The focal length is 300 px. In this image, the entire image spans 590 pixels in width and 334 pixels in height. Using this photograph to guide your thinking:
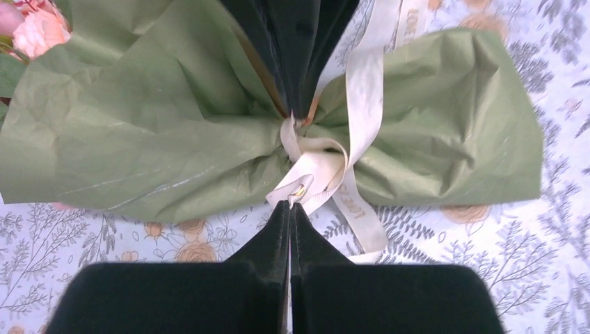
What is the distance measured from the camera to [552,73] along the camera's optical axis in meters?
0.248

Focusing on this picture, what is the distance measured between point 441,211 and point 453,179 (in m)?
0.069

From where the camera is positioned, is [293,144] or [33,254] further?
[33,254]

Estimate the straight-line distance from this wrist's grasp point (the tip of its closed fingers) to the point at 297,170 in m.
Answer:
0.033

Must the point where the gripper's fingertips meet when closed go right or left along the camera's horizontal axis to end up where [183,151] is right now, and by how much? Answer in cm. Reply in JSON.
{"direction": "left", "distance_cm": 6.8}

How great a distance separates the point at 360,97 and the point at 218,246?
0.180m

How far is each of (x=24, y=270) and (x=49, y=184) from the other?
18.8 centimetres

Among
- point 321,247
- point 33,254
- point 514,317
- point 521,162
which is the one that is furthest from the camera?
point 33,254

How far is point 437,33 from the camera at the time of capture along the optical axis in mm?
189

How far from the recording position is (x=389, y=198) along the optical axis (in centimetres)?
20.0

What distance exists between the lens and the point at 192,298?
3.2 cm

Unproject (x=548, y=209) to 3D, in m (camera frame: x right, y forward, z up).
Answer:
(0.198, 0.232, -0.031)

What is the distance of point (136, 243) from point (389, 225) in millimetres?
234

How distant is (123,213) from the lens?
209mm

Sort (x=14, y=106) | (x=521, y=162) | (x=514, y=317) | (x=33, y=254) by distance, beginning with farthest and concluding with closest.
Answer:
(x=33, y=254), (x=514, y=317), (x=521, y=162), (x=14, y=106)

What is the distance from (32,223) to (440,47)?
405 millimetres

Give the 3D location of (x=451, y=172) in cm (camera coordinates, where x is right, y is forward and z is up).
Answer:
(9.7, 18.7, -0.1)

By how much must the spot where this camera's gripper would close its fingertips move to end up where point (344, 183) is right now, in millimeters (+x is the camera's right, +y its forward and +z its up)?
(35, 61, 10)

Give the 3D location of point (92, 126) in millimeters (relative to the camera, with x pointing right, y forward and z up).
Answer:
(-116, 169, 25)

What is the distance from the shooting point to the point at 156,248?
27.9 centimetres

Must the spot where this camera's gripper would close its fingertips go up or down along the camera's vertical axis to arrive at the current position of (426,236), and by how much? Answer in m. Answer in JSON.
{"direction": "down", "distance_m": 0.036}

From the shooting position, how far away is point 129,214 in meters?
0.210

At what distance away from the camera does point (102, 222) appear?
0.959ft

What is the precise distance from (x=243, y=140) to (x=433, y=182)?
12.6cm

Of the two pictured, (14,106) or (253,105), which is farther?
(253,105)

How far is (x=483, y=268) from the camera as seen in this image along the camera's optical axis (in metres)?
0.233

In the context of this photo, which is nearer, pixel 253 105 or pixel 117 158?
pixel 117 158
